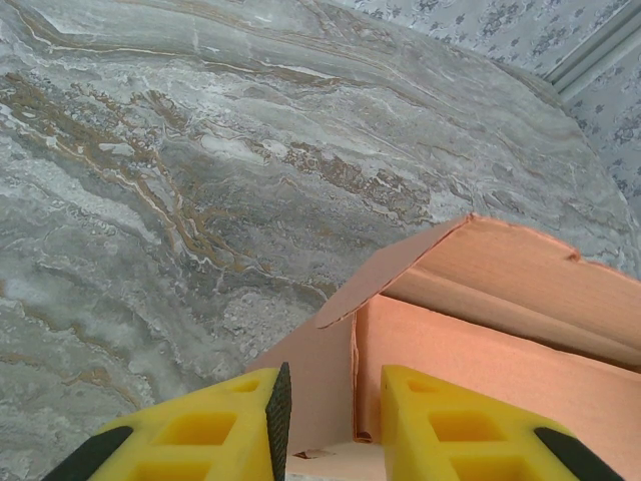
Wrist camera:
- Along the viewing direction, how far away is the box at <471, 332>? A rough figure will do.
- 5 inches.
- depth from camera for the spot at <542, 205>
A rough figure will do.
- 15 inches.
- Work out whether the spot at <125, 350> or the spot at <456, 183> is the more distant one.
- The spot at <456, 183>.
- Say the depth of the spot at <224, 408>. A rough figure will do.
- 3 inches.
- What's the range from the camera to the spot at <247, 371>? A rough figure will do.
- 7 inches.
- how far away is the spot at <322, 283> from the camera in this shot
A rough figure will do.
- 9 inches.
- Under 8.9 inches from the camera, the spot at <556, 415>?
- Yes.
